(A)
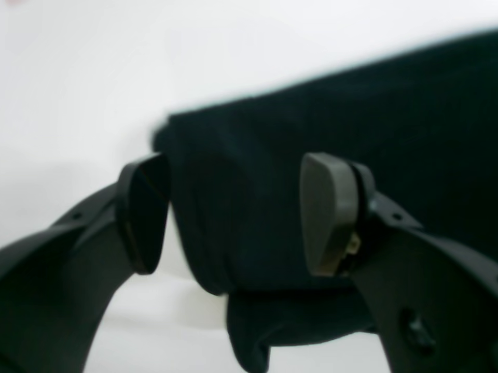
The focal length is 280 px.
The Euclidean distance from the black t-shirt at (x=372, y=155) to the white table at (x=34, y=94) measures 252 mm.
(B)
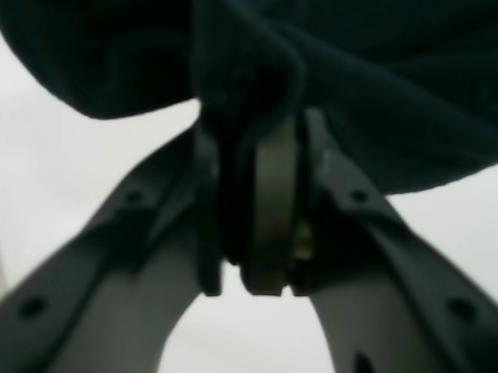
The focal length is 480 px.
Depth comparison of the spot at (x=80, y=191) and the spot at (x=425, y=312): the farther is the spot at (x=80, y=191).
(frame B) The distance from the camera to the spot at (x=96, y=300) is 65 mm.
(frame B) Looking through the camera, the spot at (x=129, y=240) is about 77 mm away.
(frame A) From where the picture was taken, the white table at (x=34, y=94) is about 218 mm away.
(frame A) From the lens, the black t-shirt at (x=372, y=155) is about 163 mm away.
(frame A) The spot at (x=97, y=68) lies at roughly 199 mm from the camera.
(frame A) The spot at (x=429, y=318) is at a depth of 65 mm.
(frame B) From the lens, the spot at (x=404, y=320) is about 65 mm away.
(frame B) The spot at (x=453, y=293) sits 65 mm from the camera.
